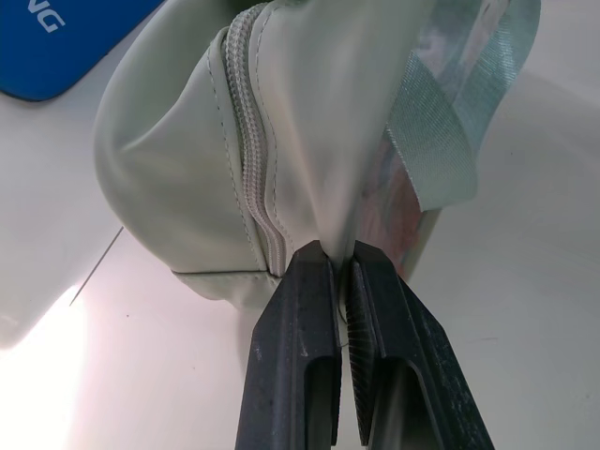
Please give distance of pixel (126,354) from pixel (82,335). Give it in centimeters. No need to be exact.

~3 centimeters

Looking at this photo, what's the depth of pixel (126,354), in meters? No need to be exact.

~0.22 meters

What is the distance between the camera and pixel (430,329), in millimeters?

~67 millimeters

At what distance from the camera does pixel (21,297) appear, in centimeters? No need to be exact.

~25 centimeters

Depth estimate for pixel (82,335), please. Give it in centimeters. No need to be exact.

~23 centimeters

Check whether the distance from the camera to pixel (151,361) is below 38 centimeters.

yes

